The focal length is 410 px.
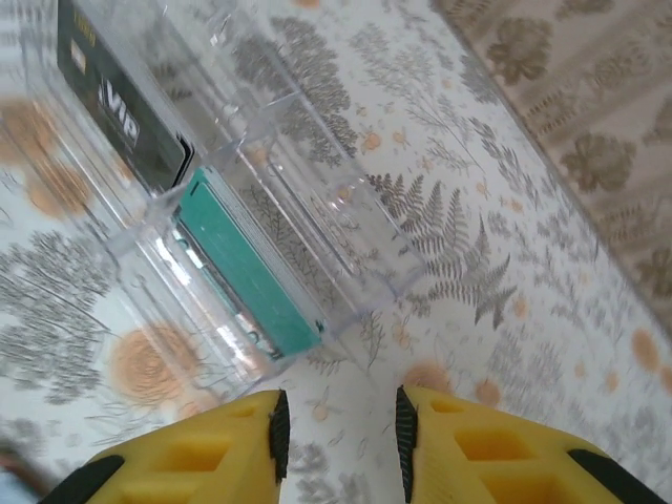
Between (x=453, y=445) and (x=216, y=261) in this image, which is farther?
(x=216, y=261)

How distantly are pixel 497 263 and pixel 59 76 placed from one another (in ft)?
1.098

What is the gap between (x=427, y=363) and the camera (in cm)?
28.6

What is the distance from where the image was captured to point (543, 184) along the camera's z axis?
404 mm

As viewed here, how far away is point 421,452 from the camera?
0.238 feet

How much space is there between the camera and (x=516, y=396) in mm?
311

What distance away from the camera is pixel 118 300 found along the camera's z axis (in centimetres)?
21.6

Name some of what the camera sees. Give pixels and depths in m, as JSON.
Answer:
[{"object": "black credit card", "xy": [110, 105], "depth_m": 0.196}, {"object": "teal credit card", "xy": [247, 268], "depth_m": 0.186}]

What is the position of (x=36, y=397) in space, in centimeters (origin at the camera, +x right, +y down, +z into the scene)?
(-14.2, 6.8, 19.0)

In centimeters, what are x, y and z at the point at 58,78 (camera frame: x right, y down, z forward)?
(-16.3, -10.1, 23.6)

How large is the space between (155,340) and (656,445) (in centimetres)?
42.9

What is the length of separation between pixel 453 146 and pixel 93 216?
28.4 cm

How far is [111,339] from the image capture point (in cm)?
20.9

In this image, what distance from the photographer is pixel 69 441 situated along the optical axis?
0.190m

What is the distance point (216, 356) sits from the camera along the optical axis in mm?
229

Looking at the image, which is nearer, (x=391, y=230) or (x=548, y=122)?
(x=391, y=230)

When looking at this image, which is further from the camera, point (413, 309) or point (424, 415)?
point (413, 309)

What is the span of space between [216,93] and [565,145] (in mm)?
358
